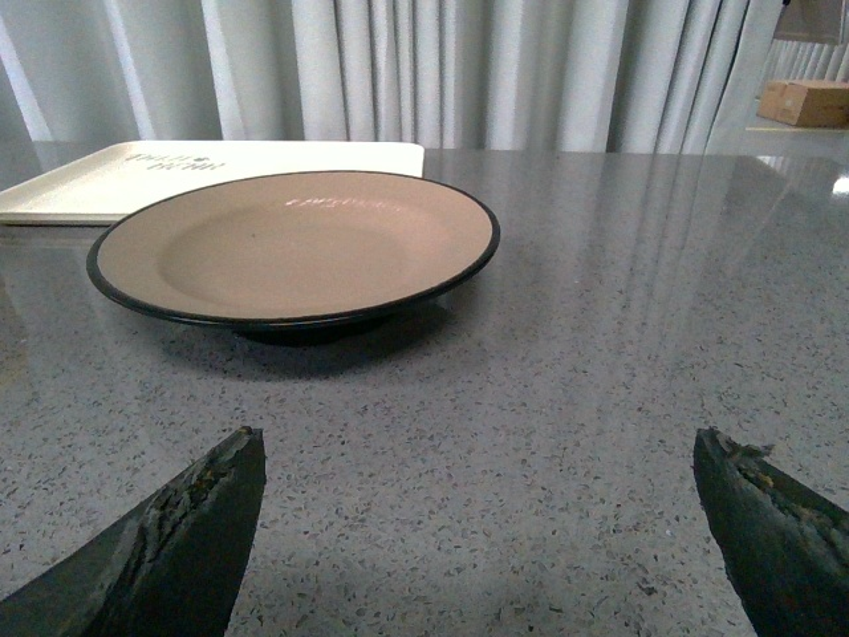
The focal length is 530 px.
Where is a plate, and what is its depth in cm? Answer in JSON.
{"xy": [301, 251], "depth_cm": 35.1}
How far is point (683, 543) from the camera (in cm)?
17.9
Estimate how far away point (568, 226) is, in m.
0.449
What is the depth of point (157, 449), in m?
0.218
